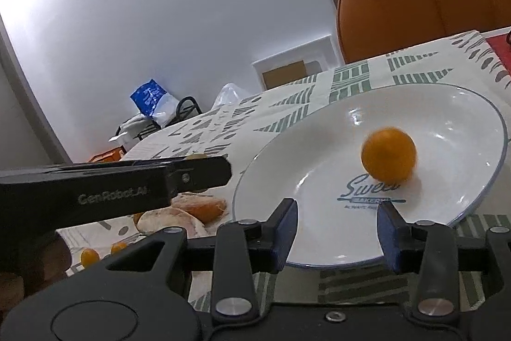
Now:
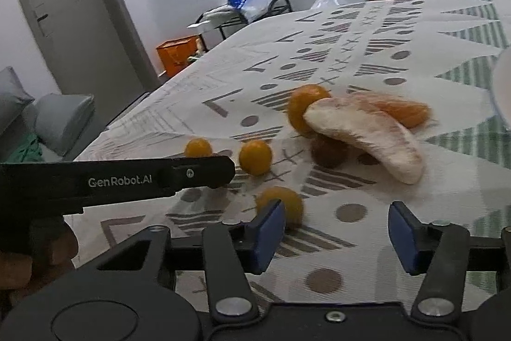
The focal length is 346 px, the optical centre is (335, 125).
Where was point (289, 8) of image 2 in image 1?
[196, 107]
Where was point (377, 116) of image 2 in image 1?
[179, 218]
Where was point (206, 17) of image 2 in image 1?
[123, 129]
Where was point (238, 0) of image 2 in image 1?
[148, 108]
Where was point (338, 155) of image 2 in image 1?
hidden
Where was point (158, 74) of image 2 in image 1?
hidden
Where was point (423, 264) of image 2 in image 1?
on the gripper
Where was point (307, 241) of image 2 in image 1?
hidden
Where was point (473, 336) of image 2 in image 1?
on the gripper
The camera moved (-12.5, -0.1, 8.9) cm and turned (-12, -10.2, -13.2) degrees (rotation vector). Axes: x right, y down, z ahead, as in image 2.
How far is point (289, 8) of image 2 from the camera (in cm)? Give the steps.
Match in image 1: (196, 107)
Lens distortion: too large to triangulate
Depth by eye ≈ 194.1 cm
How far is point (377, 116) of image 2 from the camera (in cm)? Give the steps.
Match in image 1: (179, 218)
Lens distortion: too large to triangulate
Depth by eye ≈ 22.6 cm
